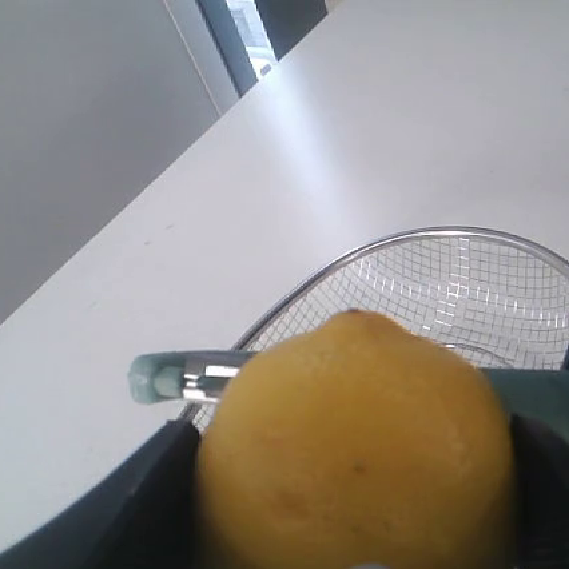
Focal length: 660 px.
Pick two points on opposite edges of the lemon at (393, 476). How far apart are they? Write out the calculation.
Real size ≈ 4.8 cm
Edges: (195, 476), (514, 476)
Size in pixels = 514 − 195 = 319 px
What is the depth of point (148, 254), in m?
0.56
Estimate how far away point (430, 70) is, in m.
0.63
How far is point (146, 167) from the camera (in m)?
1.05
